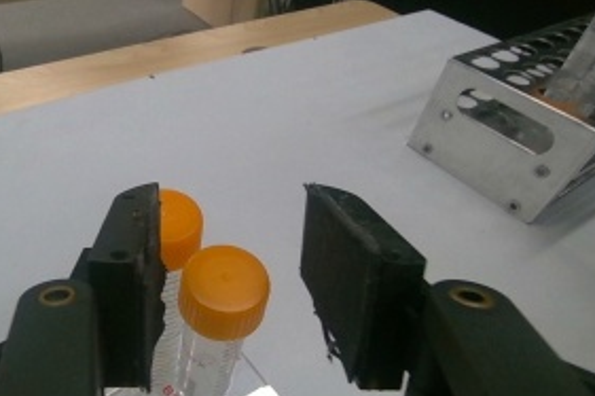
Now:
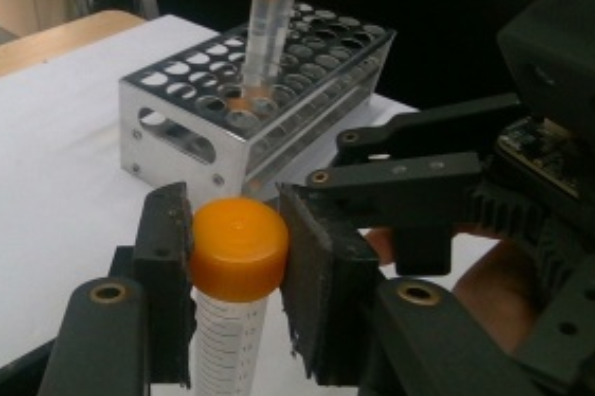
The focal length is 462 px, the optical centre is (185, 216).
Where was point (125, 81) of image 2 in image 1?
[456, 60]
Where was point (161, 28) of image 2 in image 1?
[423, 22]
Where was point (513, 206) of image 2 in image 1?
out of view
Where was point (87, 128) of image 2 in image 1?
[367, 104]
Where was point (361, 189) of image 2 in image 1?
out of view
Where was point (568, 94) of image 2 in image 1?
out of view
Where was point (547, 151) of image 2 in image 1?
out of view
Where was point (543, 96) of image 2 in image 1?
out of view
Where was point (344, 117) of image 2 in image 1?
out of view
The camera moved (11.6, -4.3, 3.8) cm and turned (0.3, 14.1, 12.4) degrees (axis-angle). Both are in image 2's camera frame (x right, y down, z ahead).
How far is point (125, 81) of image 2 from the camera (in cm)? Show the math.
Same point in image 1: (456, 60)
Lens distortion: small
Without the rotation = (456, 60) rotated by (-0.3, -14.1, -12.4) degrees = (286, 39)
Shift in x = 286 - 125 = 161 px
Pixels from centre = 286 - 185 = 101 px
Depth = (focal length * move right - pixels from centre * move ahead) / shift = (462 * 11.6 - 101 * 3.8) / 161 = (5359.2 - 383.8) / 161 = 4975.4 / 161 = 30.9 cm
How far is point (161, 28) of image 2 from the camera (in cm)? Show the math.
Same point in image 1: (423, 22)
Lens distortion: small
Without the rotation = (423, 22) rotated by (-0.3, -14.1, -12.4) degrees = (252, 8)
Shift in x = 252 - 161 = 91 px
Pixels from centre = 252 - 185 = 67 px
Depth = (focal length * move right - pixels from centre * move ahead) / shift = (462 * 11.6 - 67 * 3.8) / 91 = (5359.2 - 254.6) / 91 = 5104.6 / 91 = 56.1 cm
